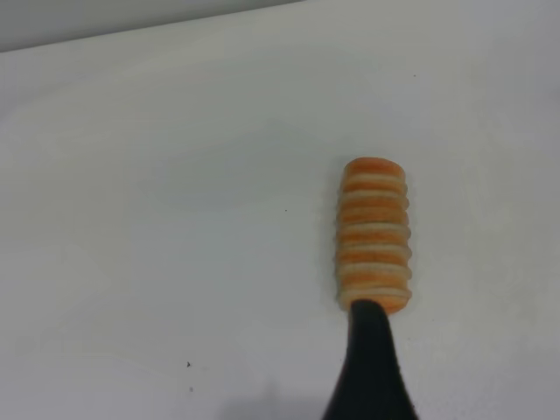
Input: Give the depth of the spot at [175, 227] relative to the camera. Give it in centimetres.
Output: 51.8 cm
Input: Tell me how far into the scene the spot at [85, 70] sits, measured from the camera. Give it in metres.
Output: 0.592 m
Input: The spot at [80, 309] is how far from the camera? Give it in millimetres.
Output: 495 mm
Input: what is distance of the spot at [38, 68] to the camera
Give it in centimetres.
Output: 59.8 cm
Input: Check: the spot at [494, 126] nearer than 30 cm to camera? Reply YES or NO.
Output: NO
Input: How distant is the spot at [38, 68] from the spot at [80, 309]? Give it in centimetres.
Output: 28.2 cm
